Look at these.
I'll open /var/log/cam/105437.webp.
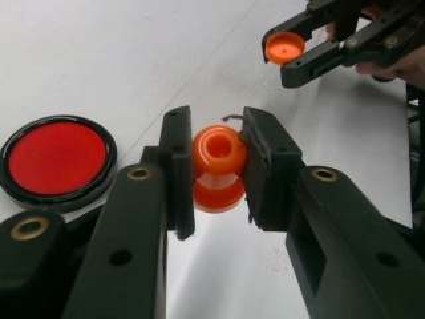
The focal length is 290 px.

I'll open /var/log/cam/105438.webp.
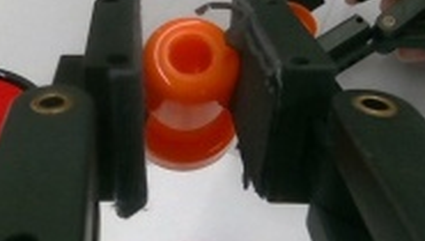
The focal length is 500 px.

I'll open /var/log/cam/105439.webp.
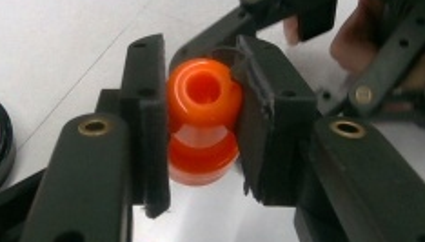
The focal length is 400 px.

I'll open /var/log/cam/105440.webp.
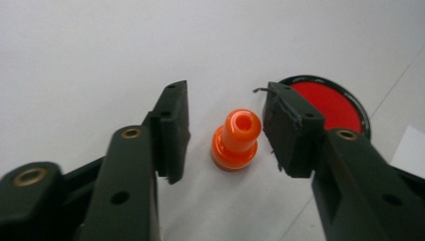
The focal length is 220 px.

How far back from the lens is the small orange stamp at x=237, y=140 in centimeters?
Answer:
10.0 centimetres
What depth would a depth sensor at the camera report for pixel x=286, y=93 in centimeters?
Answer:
9.8 centimetres
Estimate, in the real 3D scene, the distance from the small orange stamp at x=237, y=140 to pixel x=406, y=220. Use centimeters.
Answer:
6.3 centimetres
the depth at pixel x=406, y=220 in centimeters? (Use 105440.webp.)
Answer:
4.6 centimetres
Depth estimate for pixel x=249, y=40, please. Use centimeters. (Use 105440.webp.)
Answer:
19.4 centimetres
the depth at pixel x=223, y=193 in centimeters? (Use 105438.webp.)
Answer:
23.1 centimetres
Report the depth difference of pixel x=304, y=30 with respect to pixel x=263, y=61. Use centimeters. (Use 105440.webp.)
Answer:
2.9 centimetres
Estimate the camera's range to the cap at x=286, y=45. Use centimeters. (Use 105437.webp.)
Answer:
20.9 centimetres
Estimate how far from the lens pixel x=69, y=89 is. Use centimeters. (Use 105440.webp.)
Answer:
14.9 centimetres
